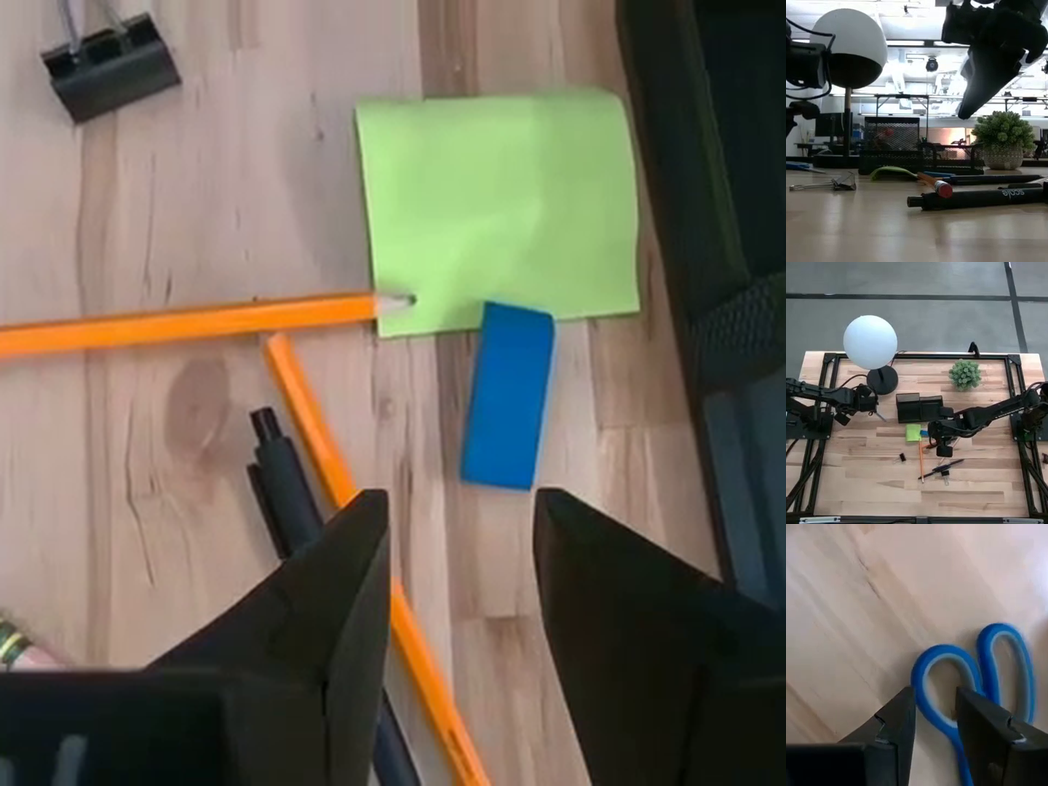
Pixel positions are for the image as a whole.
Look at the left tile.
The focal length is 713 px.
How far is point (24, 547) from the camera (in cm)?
18.2
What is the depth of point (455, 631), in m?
0.187
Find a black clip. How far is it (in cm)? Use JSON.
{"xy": [112, 64], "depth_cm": 19.2}
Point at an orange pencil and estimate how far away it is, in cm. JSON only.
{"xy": [66, 335], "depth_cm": 18.0}
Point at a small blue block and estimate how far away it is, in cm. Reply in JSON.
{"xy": [507, 394], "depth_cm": 19.1}
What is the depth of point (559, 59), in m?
0.216
